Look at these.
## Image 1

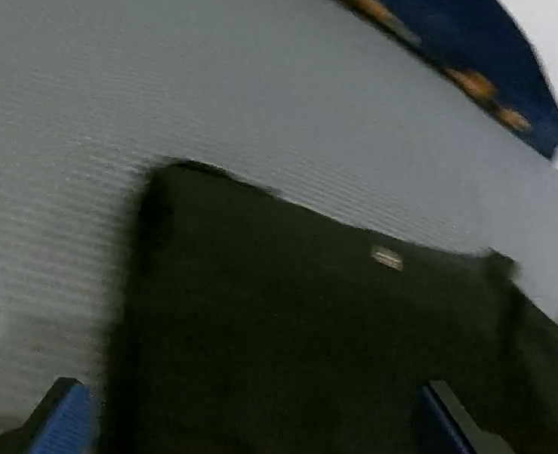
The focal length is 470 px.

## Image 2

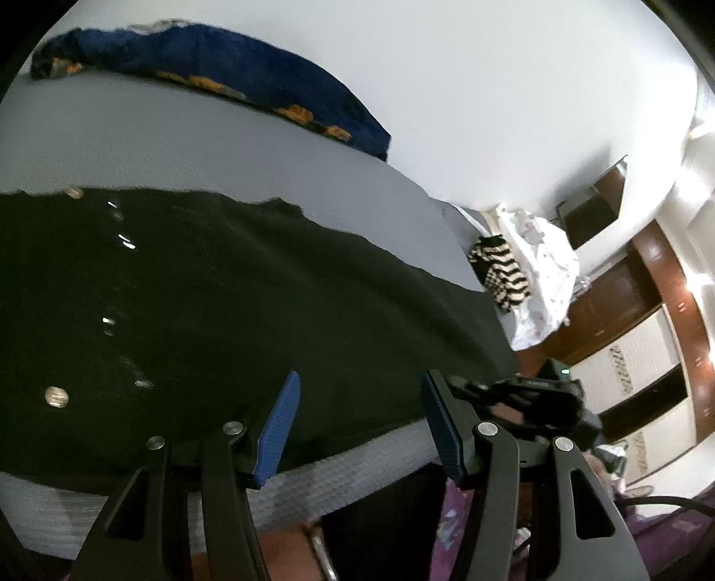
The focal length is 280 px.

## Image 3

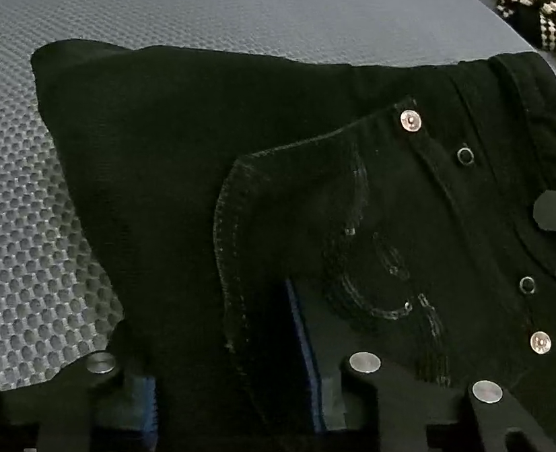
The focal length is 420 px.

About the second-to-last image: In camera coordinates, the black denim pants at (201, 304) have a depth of 16.5 centimetres.
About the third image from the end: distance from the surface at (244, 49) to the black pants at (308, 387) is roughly 24.4 centimetres
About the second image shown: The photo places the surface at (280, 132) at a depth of 38.9 centimetres.
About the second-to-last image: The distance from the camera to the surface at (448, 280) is 50.3 centimetres.
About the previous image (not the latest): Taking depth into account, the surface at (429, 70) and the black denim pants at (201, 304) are 67.0 centimetres apart.
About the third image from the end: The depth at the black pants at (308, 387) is 19.2 centimetres.
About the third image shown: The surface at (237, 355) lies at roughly 11.0 centimetres from the camera.
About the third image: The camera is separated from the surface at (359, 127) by 15.4 centimetres.
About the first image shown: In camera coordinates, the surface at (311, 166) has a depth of 30.6 centimetres.
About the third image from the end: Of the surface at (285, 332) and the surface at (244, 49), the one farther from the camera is the surface at (244, 49).
